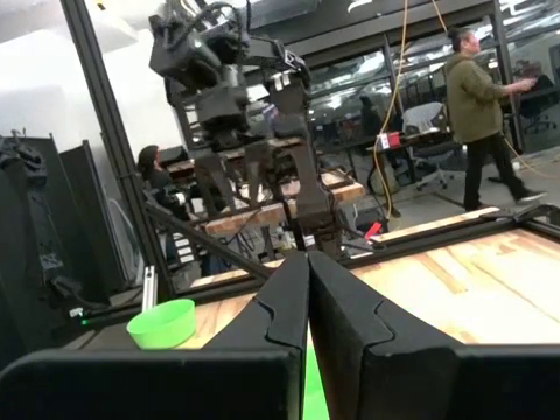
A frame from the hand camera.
The distance from the camera to the point at x=548, y=132 comes out to 366 centimeters.
From the lens, the point at x=81, y=205 is about 339 centimeters away.
Seen from the camera, the point at x=406, y=133 lies at a depth of 359 centimeters.
